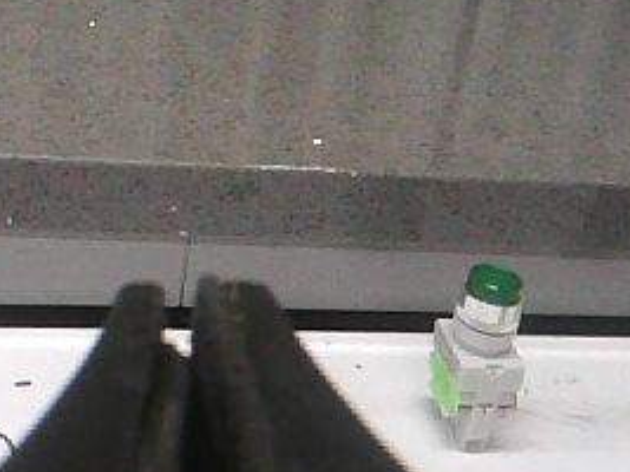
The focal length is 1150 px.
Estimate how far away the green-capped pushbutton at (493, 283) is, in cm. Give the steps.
Physical size: about 2.4 cm
Edges: (467, 277), (522, 291)
Size in the image = sqrt((522 - 467)^2 + (291 - 277)^2) = 57 px
Depth = focal length * physical size / size in the image = 1150 * 2.4 / 57 = 48.4 cm
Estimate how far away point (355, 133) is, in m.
0.607
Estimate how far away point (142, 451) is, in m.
0.086
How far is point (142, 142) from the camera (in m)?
0.571
